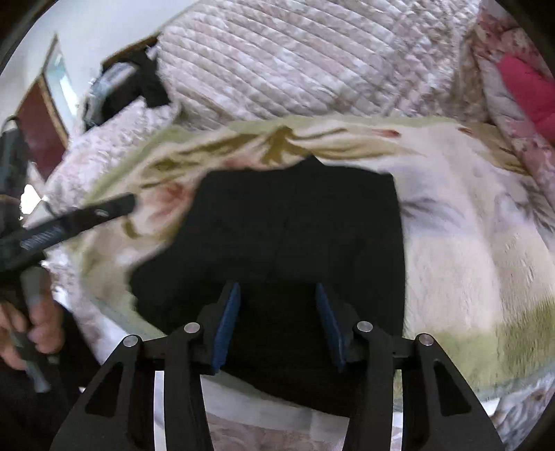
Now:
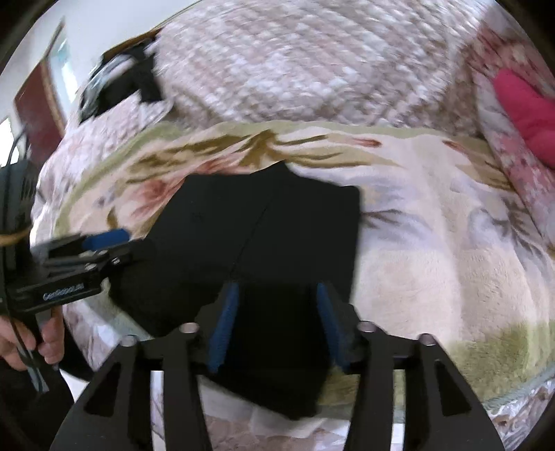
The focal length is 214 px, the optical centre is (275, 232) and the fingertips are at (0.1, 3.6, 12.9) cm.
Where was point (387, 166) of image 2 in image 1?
[411, 155]
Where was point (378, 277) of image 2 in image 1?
[423, 263]
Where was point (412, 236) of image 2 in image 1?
[447, 223]
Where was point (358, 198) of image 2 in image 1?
[392, 189]
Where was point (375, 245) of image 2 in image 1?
[415, 233]
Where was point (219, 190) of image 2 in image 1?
[242, 185]
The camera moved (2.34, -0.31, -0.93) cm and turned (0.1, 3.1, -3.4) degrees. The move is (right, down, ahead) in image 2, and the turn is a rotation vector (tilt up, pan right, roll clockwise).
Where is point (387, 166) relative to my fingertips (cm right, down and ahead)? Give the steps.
Match in image 1: (411, 155)
Lens distortion: too large to triangulate
Estimated depth: about 24.5 cm
Right of the camera: about 14.8 cm
Down from the camera: about -8.7 cm
Offset = (right, down, depth) - fingertips = (14.8, -8.7, 24.5) - (0.1, 3.6, 12.9) = (14.7, -12.3, 11.6) cm
Would closing now pinch that exact spot? no
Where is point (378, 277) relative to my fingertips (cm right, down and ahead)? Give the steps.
Match in image 1: (423, 263)
Lens distortion: too large to triangulate
Estimated depth: about 14.4 cm
Right of the camera: about 7.6 cm
Down from the camera: about 3.3 cm
Offset = (right, down, depth) - fingertips = (7.6, 3.3, 14.4) - (0.1, 3.6, 12.9) = (7.5, -0.3, 1.5) cm
Would closing now pinch that exact spot? no
